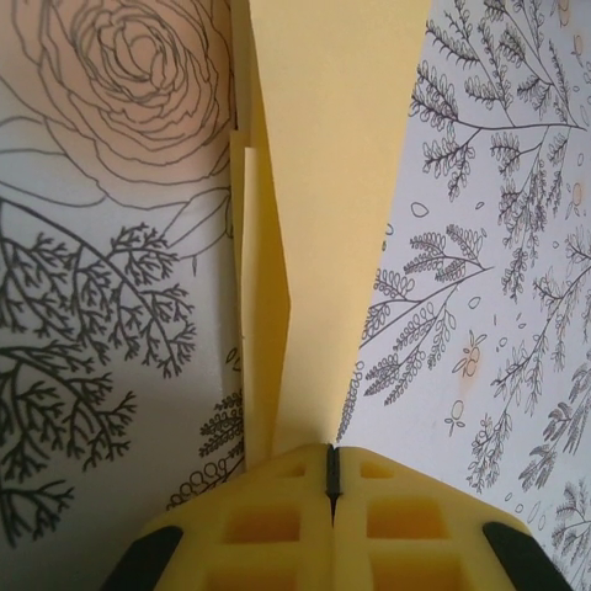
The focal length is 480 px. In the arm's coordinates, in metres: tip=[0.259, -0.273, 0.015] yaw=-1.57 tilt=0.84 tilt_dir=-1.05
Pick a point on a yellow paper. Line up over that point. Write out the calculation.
Yellow paper: pixel (337, 60)
Spot straight below the gripper: (315, 465)
Offset right in the image: about -0.002 m
Offset up in the image: about 0.076 m
Image right, in the arm's axes = (cos(yaw), sin(yaw)) = (cos(-1.57), sin(-1.57)) = (0.001, -1.000)
Image up, in the arm's axes = (-sin(yaw), cos(yaw)) = (1.000, 0.001)
Move = offset right * image right + offset up * image up = -0.002 * (0.001, -1.000) + 0.076 * (1.000, 0.001) = (0.076, 0.002) m
Target = tip + move = (0.259, -0.273) + (0.076, 0.002) = (0.335, -0.271) m
Length of the move = sqrt(0.076^2 + 0.002^2) = 0.076 m
Lined up before the move (within 0.02 m)? 0.076 >= 0.02, so no
